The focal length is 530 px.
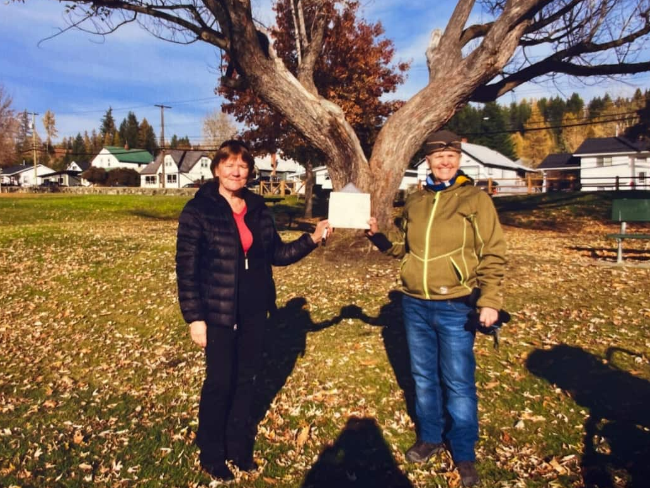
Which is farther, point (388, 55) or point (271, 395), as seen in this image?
point (388, 55)

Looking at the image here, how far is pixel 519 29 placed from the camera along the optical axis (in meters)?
8.60

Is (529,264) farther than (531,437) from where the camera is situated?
Yes

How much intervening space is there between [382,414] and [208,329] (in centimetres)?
195

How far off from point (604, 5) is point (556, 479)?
868cm

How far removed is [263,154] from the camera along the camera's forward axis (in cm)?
2329

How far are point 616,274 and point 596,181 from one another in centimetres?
5019

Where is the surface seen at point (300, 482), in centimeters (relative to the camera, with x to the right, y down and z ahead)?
(-17, 170, 380)

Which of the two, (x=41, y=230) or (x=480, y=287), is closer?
(x=480, y=287)

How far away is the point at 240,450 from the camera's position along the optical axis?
12.8 feet

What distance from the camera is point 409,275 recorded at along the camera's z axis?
11.5ft

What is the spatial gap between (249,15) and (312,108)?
1737 mm

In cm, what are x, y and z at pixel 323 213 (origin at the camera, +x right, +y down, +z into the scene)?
(-8, -145, 2496)

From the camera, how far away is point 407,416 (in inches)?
181

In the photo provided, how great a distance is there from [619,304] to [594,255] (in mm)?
3993

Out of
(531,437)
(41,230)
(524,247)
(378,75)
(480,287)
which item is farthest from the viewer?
(378,75)

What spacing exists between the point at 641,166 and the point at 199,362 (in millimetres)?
56926

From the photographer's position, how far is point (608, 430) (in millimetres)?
4227

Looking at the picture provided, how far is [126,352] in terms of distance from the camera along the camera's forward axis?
646 cm

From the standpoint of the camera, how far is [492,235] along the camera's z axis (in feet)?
10.9

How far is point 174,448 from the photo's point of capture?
4.27m

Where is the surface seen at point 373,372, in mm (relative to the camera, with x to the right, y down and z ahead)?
(493, 1300, 5361)

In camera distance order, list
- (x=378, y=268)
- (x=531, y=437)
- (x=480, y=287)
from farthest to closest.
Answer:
(x=378, y=268)
(x=531, y=437)
(x=480, y=287)
